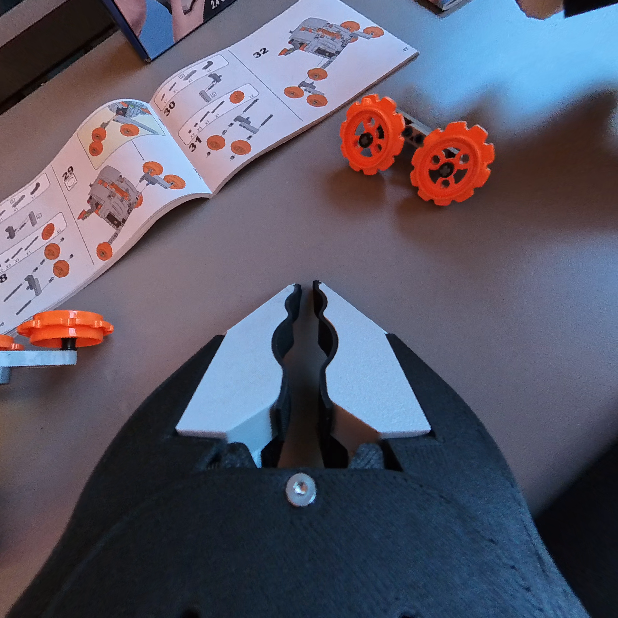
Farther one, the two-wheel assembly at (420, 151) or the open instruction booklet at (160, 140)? open instruction booklet
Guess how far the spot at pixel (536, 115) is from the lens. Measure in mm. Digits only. 162
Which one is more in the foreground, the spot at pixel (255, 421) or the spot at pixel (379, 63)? spot at pixel (255, 421)
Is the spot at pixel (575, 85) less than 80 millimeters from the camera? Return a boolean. false
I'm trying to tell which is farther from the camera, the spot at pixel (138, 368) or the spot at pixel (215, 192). spot at pixel (215, 192)
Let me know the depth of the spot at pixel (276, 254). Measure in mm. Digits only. 166
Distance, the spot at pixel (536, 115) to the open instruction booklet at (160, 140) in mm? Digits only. 257
